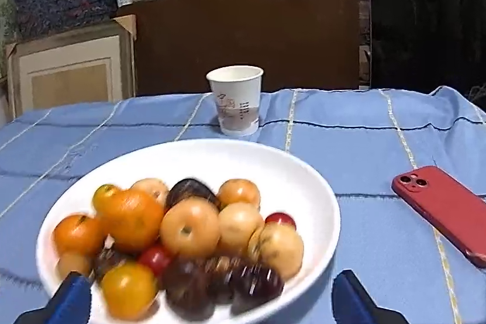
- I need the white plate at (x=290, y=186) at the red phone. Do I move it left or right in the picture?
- Right.
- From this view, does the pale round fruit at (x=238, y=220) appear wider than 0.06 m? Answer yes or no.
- No.
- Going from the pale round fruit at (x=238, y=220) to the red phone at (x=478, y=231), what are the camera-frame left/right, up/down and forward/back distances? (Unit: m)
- 0.225 m to the right, then 0.017 m down, then 0.003 m back.
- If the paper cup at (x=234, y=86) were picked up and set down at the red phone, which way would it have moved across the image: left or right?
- Right.
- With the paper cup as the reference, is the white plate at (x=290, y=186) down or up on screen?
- Down.
